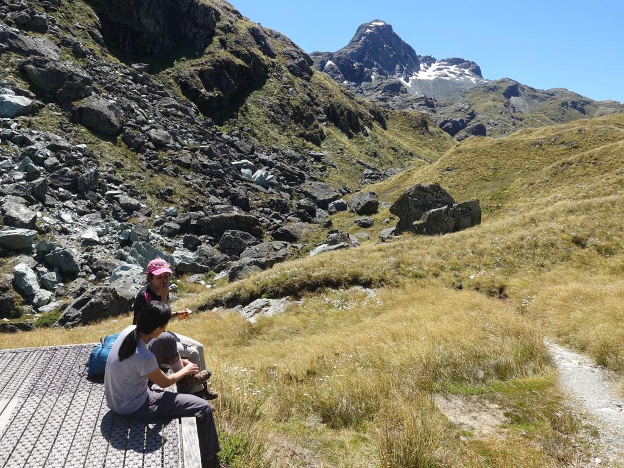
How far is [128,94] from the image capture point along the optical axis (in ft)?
174

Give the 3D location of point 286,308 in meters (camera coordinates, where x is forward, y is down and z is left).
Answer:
(16.34, 3.45, 1.20)

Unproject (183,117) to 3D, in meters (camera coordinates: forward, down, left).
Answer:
(59.69, -19.70, 21.66)

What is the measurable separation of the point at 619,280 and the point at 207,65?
8116 centimetres

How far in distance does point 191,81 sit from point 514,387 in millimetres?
77762

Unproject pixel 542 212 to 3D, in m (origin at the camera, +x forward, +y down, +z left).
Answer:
(23.61, -1.44, -15.40)

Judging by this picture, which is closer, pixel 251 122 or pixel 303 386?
pixel 303 386

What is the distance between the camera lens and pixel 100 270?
26609 millimetres

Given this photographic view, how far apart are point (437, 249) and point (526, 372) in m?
13.3

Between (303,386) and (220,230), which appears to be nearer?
(303,386)

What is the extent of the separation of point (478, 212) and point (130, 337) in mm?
29802

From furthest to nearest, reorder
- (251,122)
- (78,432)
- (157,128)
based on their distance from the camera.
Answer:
(251,122)
(157,128)
(78,432)

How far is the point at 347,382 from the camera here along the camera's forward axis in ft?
24.2

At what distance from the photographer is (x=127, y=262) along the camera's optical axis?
2869 centimetres

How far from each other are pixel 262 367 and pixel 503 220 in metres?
23.7

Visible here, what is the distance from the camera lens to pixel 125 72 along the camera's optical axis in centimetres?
5897

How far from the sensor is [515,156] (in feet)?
168

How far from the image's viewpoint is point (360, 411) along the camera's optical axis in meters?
6.74

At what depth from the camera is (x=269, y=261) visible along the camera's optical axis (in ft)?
98.2

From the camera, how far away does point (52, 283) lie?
948 inches

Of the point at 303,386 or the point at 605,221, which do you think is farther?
the point at 605,221

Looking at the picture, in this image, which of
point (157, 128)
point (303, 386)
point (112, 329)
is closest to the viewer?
point (303, 386)

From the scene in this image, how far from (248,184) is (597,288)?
45469mm
